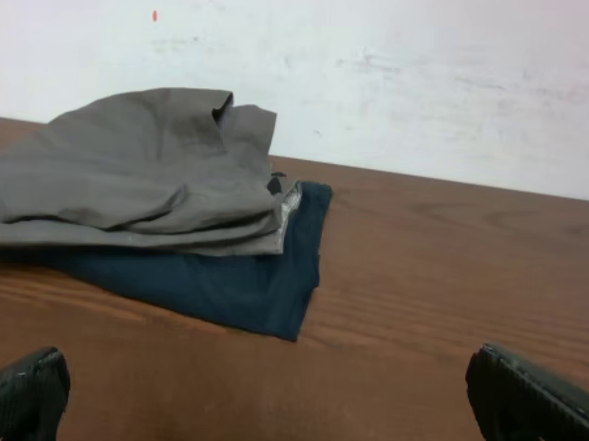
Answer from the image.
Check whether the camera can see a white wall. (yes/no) Yes
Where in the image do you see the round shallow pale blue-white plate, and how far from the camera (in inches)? I don't see the round shallow pale blue-white plate anywhere in the frame.
